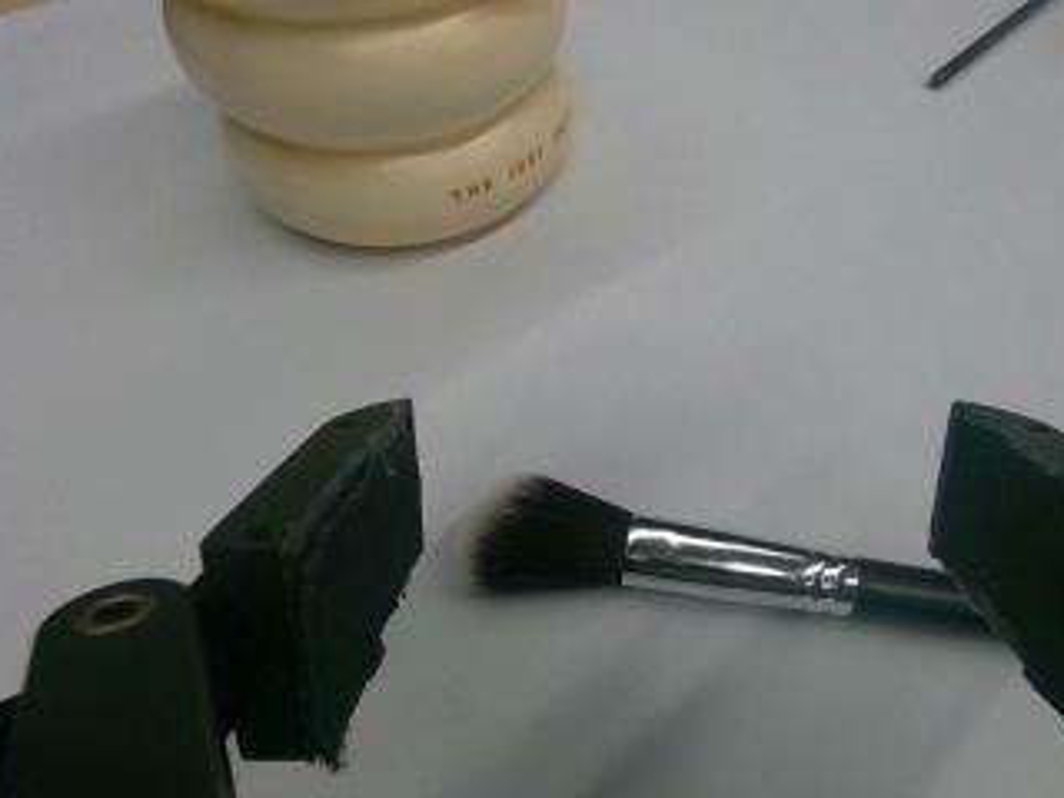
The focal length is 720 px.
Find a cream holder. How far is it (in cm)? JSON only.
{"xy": [397, 108], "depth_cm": 17.2}
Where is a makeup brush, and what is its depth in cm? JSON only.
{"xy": [553, 540], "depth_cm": 15.3}
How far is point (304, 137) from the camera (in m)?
0.18
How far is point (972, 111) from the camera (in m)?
0.27
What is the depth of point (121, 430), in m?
0.17
